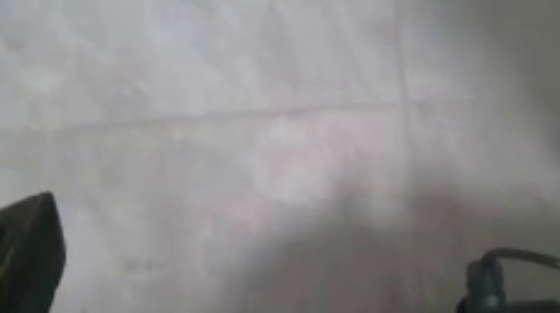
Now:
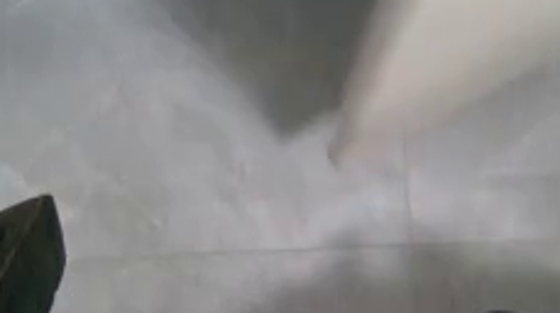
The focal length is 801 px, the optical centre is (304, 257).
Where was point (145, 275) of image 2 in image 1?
[133, 141]
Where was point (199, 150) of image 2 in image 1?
[184, 11]
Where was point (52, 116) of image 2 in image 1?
out of view
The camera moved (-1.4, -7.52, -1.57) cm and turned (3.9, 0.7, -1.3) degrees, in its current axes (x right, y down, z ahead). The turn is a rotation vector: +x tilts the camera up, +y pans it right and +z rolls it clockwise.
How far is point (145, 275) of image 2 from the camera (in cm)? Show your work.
Same point in image 1: (133, 141)
Lens distortion: small
Corrected for the turn = (133, 141) rotated by (-3.9, -0.7, 1.3) degrees = (126, 192)
Disparity in y = 192 - 275 = -83 px
Pixels from centre = 192 - 257 = -65 px
Depth = (focal length × move down - pixels from centre × move ahead) / disparity = (801 × (-7.52) - (-65) × (-1.57)) / (-83) = (-6023.52 - 102.05) / (-83) = -6125.57 / (-83) = 73.8 cm
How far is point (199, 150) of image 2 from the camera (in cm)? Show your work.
Same point in image 1: (184, 11)
Lens distortion: small
Corrected for the turn = (184, 11) rotated by (-3.9, -0.7, 1.3) degrees = (181, 66)
Disparity in y = 66 - 150 = -84 px
Pixels from centre = 66 - 257 = -191 px
Depth = (focal length × move down - pixels from centre × move ahead) / disparity = (801 × (-7.52) - (-191) × (-1.57)) / (-84) = (-6023.52 - 299.87) / (-84) = -6323.39 / (-84) = 75.3 cm
